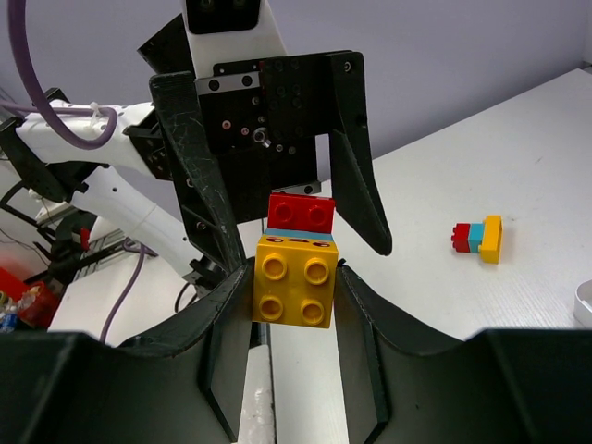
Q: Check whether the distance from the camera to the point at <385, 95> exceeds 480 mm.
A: Yes
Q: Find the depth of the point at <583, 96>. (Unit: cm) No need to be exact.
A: 65
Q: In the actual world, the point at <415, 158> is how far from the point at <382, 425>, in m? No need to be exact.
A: 0.72
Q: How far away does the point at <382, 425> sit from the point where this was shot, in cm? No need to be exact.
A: 7
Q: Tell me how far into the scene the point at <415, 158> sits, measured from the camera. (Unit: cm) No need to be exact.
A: 73
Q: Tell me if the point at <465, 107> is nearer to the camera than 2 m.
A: Yes
